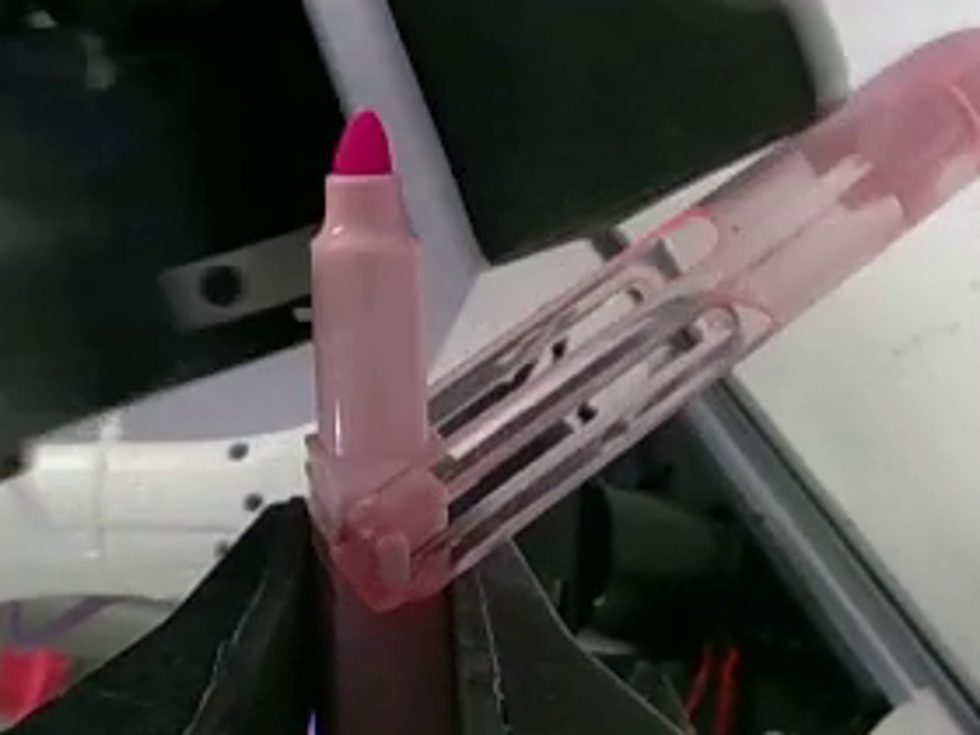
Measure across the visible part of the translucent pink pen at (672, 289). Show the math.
Real span ≈ 1.4 cm
Endpoints: (637, 242), (729, 365)
Apparent span = √((729 - 637)² + (365 - 242)²) = 154 px
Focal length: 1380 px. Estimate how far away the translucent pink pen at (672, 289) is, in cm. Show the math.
Depth = focal length · real span / apparent span = 1380 · 1.4 / 154 = 12.5 cm
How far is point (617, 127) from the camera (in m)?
0.129
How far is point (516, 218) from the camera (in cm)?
14.5
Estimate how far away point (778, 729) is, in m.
0.462
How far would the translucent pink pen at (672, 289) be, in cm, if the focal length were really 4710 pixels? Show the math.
Depth = focal length · real span / apparent span = 4710 · 1.4 / 154 = 42.8 cm
